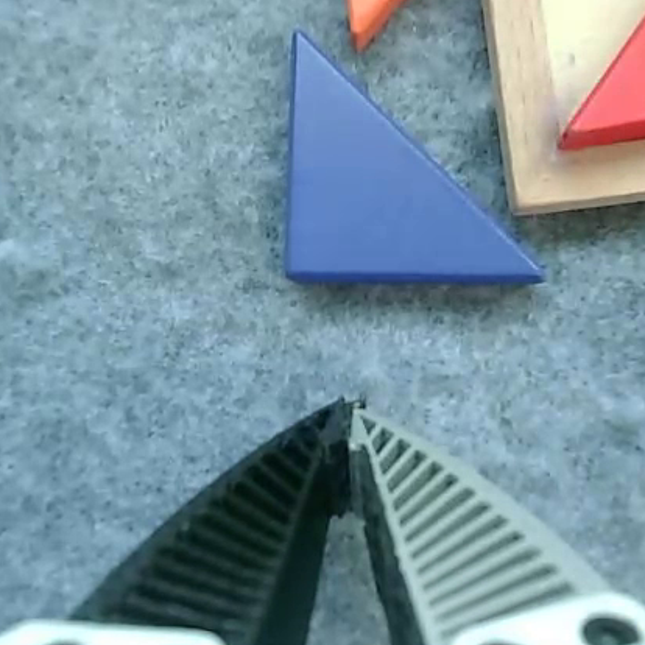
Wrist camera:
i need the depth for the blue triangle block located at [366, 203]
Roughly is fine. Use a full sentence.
In camera coordinates, the blue triangle block located at [366, 203] has a depth of 13 centimeters.

